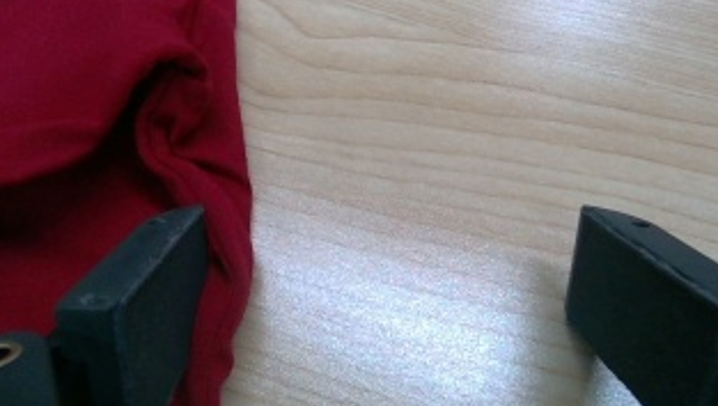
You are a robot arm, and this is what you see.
The photo places the spot at 455,175 at a depth of 126 mm.
Out of the spot at 377,79 and the spot at 448,264, the one further from the camera is the spot at 377,79.
The estimated distance from the spot at 455,175 to the spot at 285,81 is 54 mm.
Of the spot at 258,102 and the spot at 248,225, the one in front from the camera's view is the spot at 248,225.
Looking through the camera, the spot at 285,81 is about 139 mm away.
From the viewpoint of this photo, the spot at 147,145 is 113 mm away.
